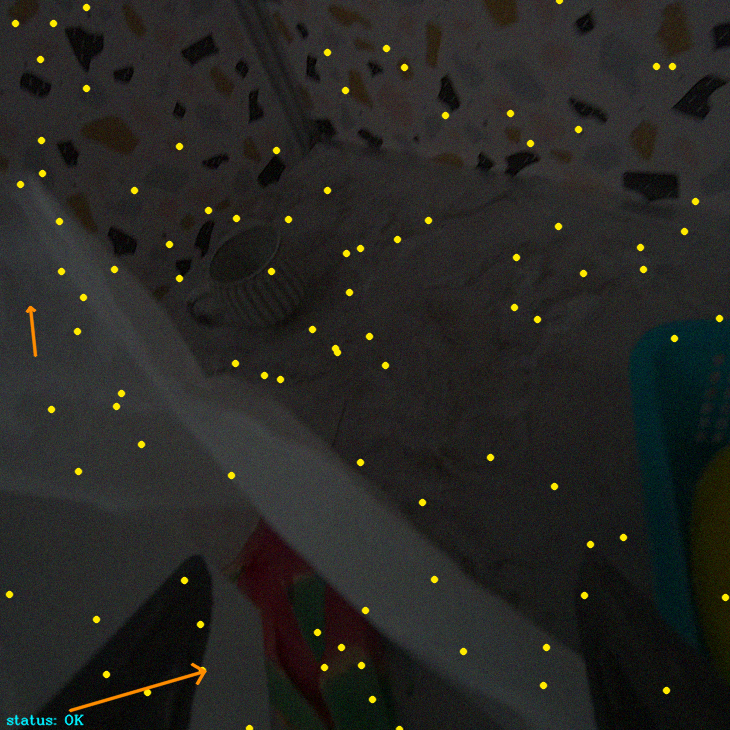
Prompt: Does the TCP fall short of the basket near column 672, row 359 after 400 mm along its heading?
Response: no

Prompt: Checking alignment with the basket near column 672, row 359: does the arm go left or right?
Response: right

